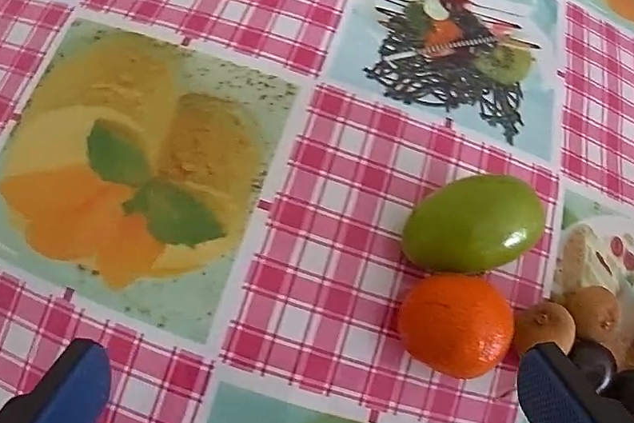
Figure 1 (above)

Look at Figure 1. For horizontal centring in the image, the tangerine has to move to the left.
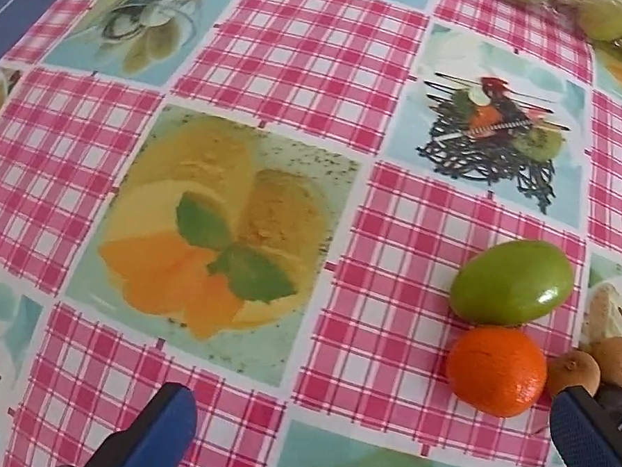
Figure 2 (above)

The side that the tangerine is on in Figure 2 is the right.
